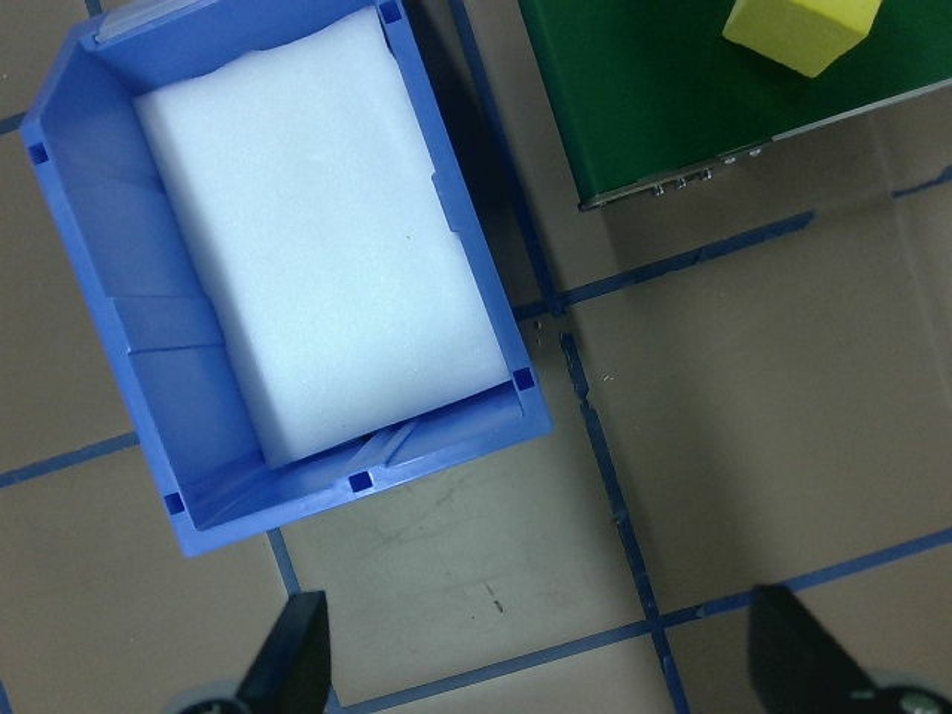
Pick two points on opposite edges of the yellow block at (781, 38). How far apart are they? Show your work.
Real size ≈ 6.9 cm
Opposite edges: (728, 38), (862, 38)
Size in the image = 862 − 728 = 134 px
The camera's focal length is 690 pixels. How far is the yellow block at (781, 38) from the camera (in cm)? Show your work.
Depth = focal length × real size ÷ size in the image = 690 × 6.9 ÷ 134 = 35.5 cm
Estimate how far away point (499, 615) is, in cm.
48.6
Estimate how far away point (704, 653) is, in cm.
47.9
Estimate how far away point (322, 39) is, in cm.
43.4
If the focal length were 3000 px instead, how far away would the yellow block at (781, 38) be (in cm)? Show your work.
Depth = focal length × real size ÷ size in the image = 3000 × 6.9 ÷ 134 = 154.5 cm
